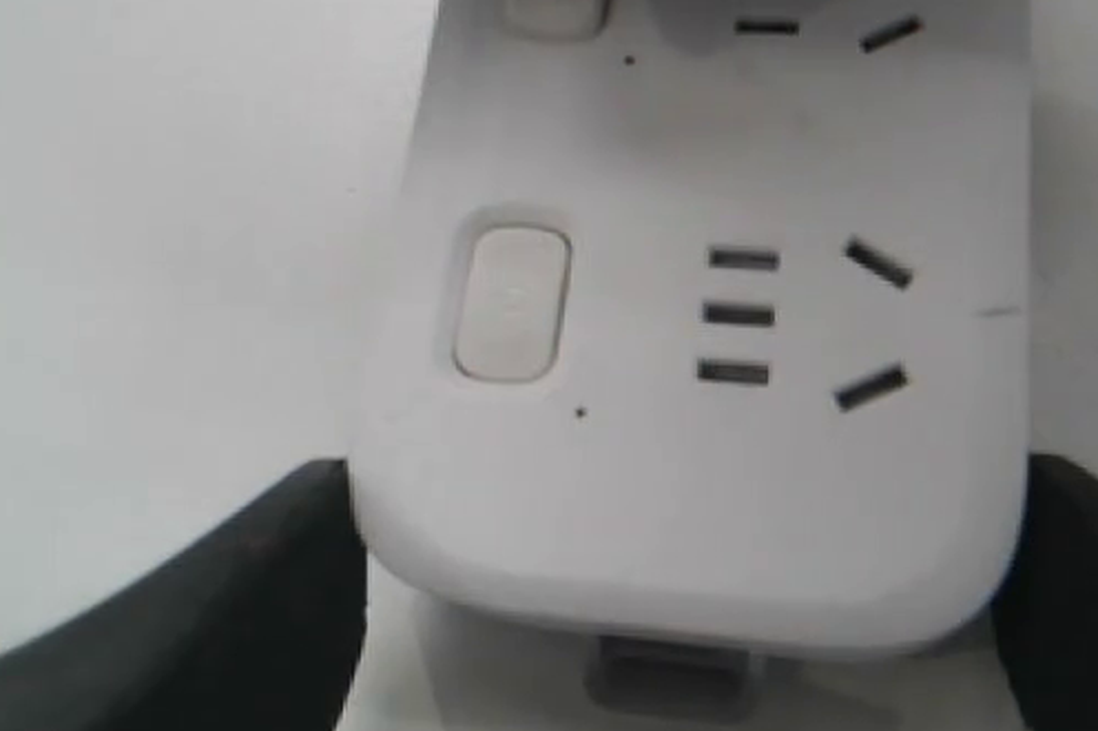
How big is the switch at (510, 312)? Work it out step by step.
Physical size ≈ 1.8 cm
Opposite edges: (499, 382), (525, 227)
Size in pixels = √((525 − 499)² + (382 − 227)²) = 157 px
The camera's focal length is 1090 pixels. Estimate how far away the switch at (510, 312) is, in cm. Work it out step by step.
Distance = focal length × physical size / size in pixels = 1090 × 1.8 / 157 = 12.5 cm
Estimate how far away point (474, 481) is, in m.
0.112
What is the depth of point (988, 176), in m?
0.118
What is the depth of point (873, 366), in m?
0.111
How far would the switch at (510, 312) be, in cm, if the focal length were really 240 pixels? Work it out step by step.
Distance = focal length × physical size / size in pixels = 240 × 1.8 / 157 = 2.8 cm
